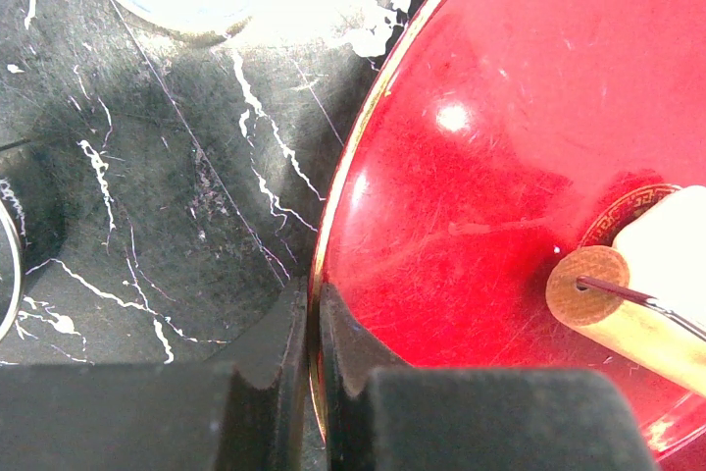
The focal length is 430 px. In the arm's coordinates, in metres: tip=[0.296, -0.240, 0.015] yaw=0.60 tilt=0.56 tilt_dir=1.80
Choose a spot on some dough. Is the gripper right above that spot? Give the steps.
Dough: pixel (685, 236)
Spot straight below the gripper: (311, 288)
Offset right in the image ≈ 0.141 m
Offset up in the image ≈ 0.015 m
Image right, in the arm's axes = (cos(yaw), sin(yaw)) = (cos(0.60), sin(0.60)) = (0.825, 0.565)
Image up, in the arm's axes = (-sin(yaw), cos(yaw)) = (-0.565, 0.825)
Move = offset right * image right + offset up * image up = 0.141 * (0.825, 0.565) + 0.015 * (-0.565, 0.825) = (0.108, 0.092) m
New position = tip + move = (0.296, -0.240) + (0.108, 0.092) = (0.404, -0.148) m
Distance to move = sqrt(0.108^2 + 0.092^2) = 0.142 m
Lined up (within 0.02 m)? 0.142 >= 0.02, so no
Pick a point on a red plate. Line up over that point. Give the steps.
Red plate: pixel (460, 196)
Spot straight below the gripper: (311, 288)
Offset right in the image ≈ 0.053 m
Offset up in the image ≈ 0.030 m
Image right, in the arm's axes = (cos(yaw), sin(yaw)) = (cos(0.60), sin(0.60)) = (0.825, 0.565)
Image up, in the arm's axes = (-sin(yaw), cos(yaw)) = (-0.565, 0.825)
Move = offset right * image right + offset up * image up = 0.053 * (0.825, 0.565) + 0.030 * (-0.565, 0.825) = (0.027, 0.055) m
New position = tip + move = (0.296, -0.240) + (0.027, 0.055) = (0.323, -0.185) m
Distance to move = sqrt(0.027^2 + 0.055^2) = 0.061 m
Lined up to begin with (within 0.02 m)? 0.061 >= 0.02, so no
